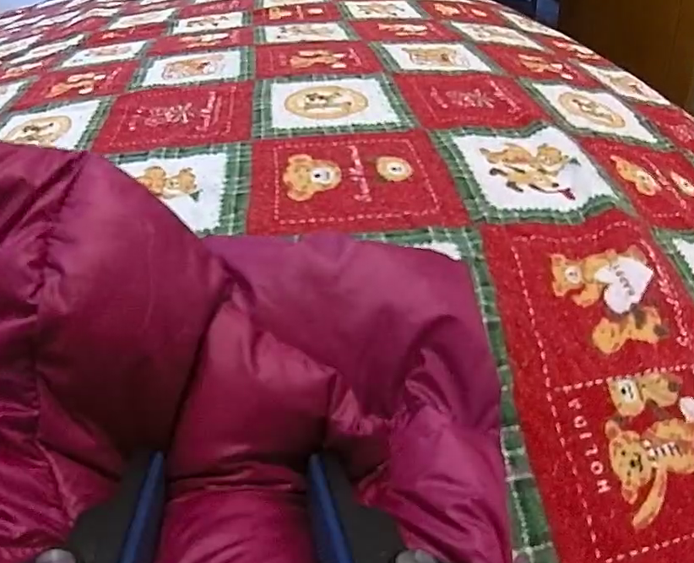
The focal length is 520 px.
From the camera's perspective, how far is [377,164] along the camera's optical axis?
0.821 feet

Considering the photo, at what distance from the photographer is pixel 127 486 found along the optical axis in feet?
0.282

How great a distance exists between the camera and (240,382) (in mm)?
109

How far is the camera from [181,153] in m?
0.265

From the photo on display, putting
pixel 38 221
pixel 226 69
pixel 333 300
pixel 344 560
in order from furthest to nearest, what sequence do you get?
1. pixel 226 69
2. pixel 333 300
3. pixel 38 221
4. pixel 344 560

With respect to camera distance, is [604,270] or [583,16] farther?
[583,16]

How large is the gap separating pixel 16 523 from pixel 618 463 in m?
0.154

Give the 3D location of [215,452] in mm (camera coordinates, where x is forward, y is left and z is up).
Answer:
(105, 28, -37)

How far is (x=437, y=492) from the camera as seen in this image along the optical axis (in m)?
0.105

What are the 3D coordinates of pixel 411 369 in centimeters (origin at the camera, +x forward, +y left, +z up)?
(12.7, -1.6, -2.1)

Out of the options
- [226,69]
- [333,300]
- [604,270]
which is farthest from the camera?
[226,69]

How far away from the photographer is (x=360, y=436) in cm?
11.4

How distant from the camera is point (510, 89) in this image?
1.117 feet

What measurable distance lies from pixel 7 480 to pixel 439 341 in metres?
0.107

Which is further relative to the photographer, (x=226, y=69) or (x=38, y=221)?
(x=226, y=69)

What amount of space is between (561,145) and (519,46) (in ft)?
0.779

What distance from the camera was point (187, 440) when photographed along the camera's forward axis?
106mm

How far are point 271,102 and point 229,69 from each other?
0.268 ft

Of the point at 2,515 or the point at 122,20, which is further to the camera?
the point at 122,20

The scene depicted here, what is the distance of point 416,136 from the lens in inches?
10.83

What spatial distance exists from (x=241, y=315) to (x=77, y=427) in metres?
0.046

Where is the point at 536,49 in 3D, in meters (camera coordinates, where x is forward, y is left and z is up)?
(0.448, -0.195, 0.225)

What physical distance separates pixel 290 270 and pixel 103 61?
400 millimetres
